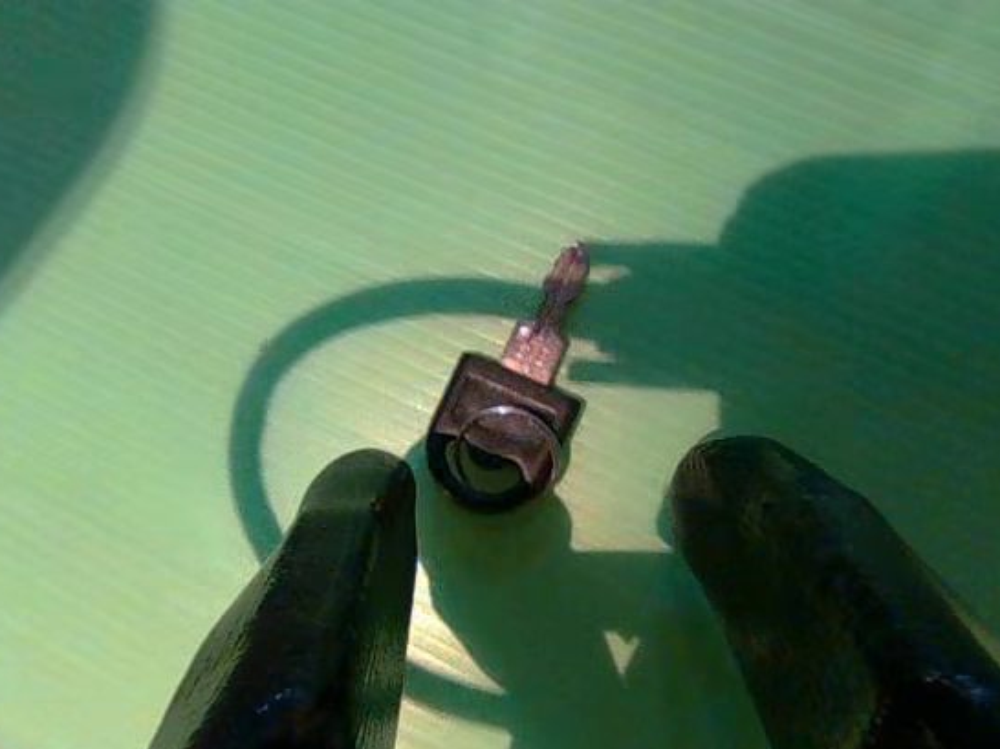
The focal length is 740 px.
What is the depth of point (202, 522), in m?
0.128
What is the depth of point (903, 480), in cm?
10.9
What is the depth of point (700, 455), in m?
0.105
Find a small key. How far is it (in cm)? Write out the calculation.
Pixel: (504, 422)
Edges: (476, 508), (562, 251)
Apparent size = sqrt((562 - 476)^2 + (508 - 251)^2) = 271 px
True size ≈ 4.2 cm
Depth = focal length * true size / apparent size = 740 * 4.2 / 271 = 11.5 cm
